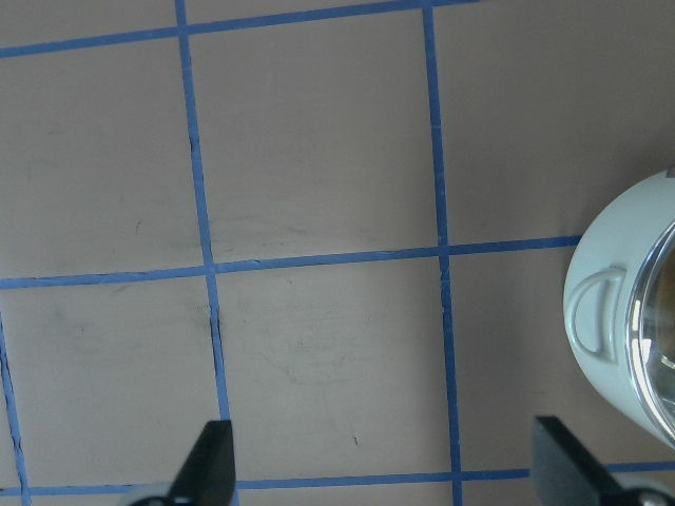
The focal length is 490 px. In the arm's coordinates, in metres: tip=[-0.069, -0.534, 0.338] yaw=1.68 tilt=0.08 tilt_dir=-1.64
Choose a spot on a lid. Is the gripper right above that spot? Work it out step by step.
Lid: pixel (655, 347)
Where the gripper would land: (378, 280)
Offset right in the picture ~ 0.249 m
Offset up in the picture ~ -0.053 m
Picture right, in the arm's axes = (cos(yaw), sin(yaw)) = (cos(1.68), sin(1.68)) = (-0.109, 0.994)
Picture up, in the arm's axes = (-sin(yaw), cos(yaw)) = (-0.994, -0.109)
Move = offset right * picture right + offset up * picture up = 0.249 * (-0.109, 0.994) + (-0.053) * (-0.994, -0.109) = (0.026, 0.253) m
Goal = tip + move = (-0.069, -0.534) + (0.026, 0.253) = (-0.043, -0.281) m
Distance to move = sqrt(0.026**2 + 0.253**2) = 0.254 m
Lined up (within 0.02 m)? 0.254 >= 0.02, so no
